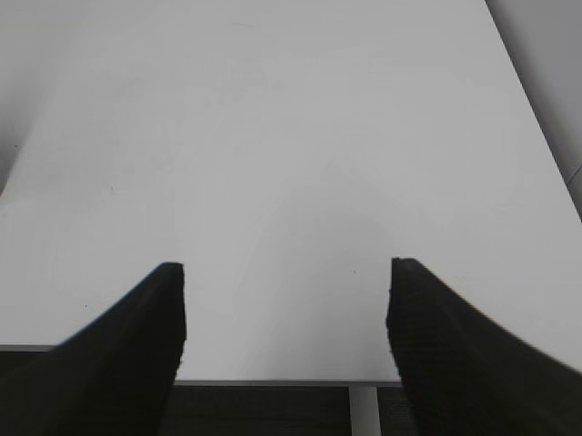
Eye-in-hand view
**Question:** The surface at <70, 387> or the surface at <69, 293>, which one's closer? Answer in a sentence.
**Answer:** When the surface at <69, 293> and the surface at <70, 387> are compared by distance to the camera, the closer is the surface at <70, 387>.

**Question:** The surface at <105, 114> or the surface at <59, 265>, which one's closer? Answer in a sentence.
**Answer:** Looking at the surface at <59, 265> and the surface at <105, 114>, the camera sits closer to the surface at <59, 265>.

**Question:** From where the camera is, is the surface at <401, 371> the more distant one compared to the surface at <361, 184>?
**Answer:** no

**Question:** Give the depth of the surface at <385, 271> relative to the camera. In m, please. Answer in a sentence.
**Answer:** In camera coordinates, the surface at <385, 271> has a depth of 0.385 meters.

